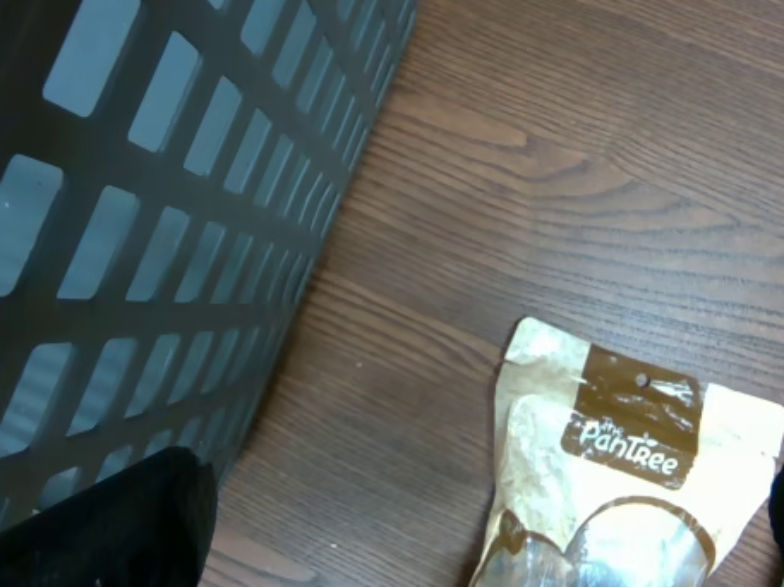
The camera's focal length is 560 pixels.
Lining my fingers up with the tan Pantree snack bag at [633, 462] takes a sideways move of 3 inches to the right.
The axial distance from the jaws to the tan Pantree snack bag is 6 inches.
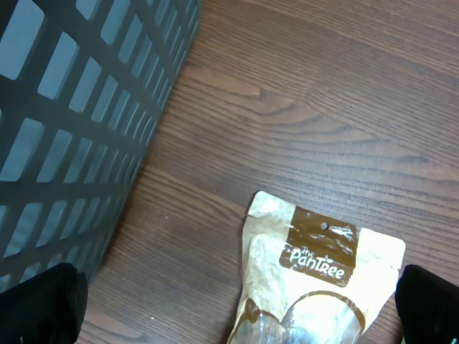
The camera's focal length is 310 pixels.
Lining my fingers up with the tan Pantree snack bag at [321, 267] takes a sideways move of 3 inches to the right.
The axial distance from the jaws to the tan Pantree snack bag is 6 inches.
